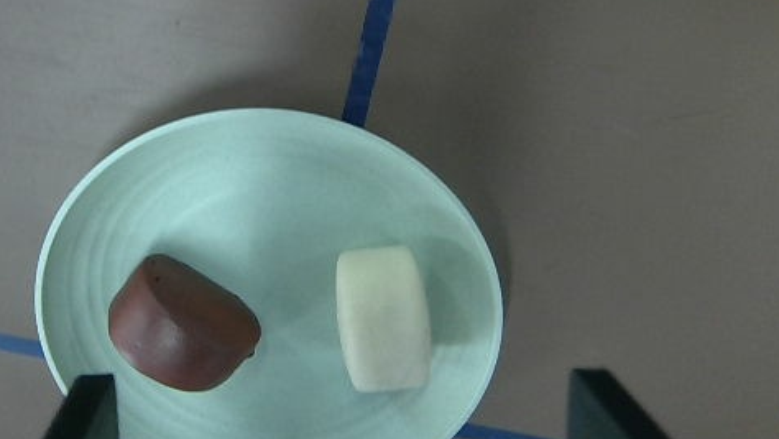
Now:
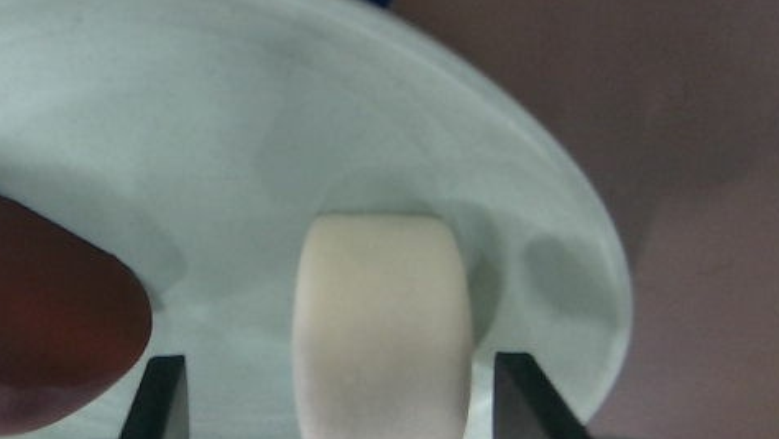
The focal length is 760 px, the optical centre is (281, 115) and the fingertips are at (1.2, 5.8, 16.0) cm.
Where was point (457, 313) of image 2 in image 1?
[418, 293]
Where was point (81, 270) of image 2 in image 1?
[224, 296]
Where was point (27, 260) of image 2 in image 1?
[199, 286]
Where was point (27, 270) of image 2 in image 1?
[200, 290]
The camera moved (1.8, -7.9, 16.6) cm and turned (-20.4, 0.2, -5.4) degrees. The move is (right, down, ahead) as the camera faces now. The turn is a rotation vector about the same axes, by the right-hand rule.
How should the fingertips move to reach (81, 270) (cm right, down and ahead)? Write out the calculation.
Same point in image 1: (224, 296)
Lens distortion: small
Corrected for the turn = (224, 296) rotated by (20.4, -0.2, 5.4) degrees = (219, 16)
Disparity in y = 16 - 270 = -254 px
Pixels from centre = 16 - 115 = -99 px
Depth = (focal length * move down - pixels from centre * move ahead) / disparity = (760 * (-7.9) - (-99) * 16.6) / (-254) = (-6004 - (-1643.4)) / (-254) = -4360.6 / (-254) = 17.2 cm
Right of the camera = (x - centre x) * depth / focal length = (81 - 281) * 17.2 / 760 = -4.5 cm
Down from the camera = (y - centre y) * depth / focal length = (270 - 115) * 17.2 / 760 = 3.5 cm
Offset = (right, down, depth) - fingertips = (-4.5, 3.5, 17.2) - (1.2, 5.8, 16.0) = (-5.7, -2.3, 1.2) cm
Between the fingers? no
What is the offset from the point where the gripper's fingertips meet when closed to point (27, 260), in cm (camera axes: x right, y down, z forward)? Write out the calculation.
Same point in image 1: (199, 286)
Lens distortion: small
Corrected for the turn = (199, 286) rotated by (20.4, -0.2, 5.4) degrees = (195, 4)
Disparity in y = 4 - 260 = -256 px
Pixels from centre = 4 - 115 = -111 px
Depth = (focal length * move down - pixels from centre * move ahead) / disparity = (760 * (-7.9) - (-111) * 16.6) / (-256) = (-6004 - (-1842.6)) / (-256) = -4161.4 / (-256) = 16.3 cm
Right of the camera = (x - centre x) * depth / focal length = (27 - 281) * 16.3 / 760 = -5.4 cm
Down from the camera = (y - centre y) * depth / focal length = (260 - 115) * 16.3 / 760 = 3.1 cm
Offset = (right, down, depth) - fingertips = (-5.4, 3.1, 16.3) - (1.2, 5.8, 16.0) = (-6.6, -2.7, 0.3) cm
Between the fingers? no
